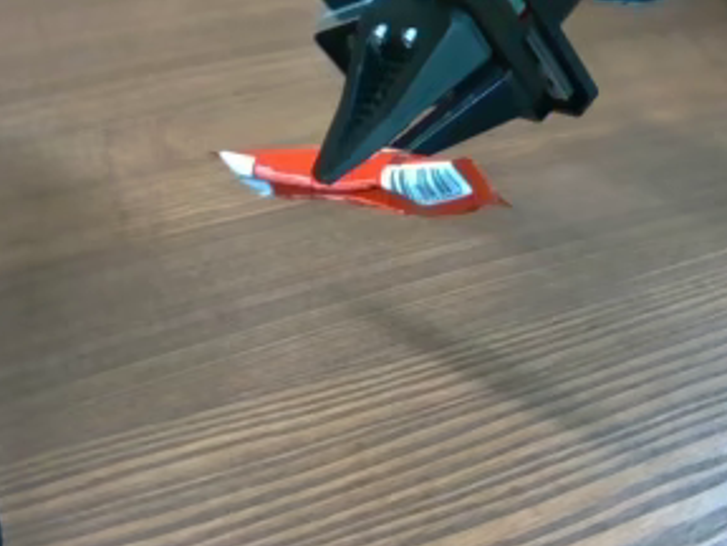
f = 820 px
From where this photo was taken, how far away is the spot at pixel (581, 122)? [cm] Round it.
58 centimeters
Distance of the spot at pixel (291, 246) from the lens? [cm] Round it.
48 centimeters
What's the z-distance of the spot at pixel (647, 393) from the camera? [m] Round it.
0.44 meters
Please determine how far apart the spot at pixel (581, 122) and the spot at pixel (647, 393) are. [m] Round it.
0.22 meters
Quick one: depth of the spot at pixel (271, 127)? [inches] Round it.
22 inches
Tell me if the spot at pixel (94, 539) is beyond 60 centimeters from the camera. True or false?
false
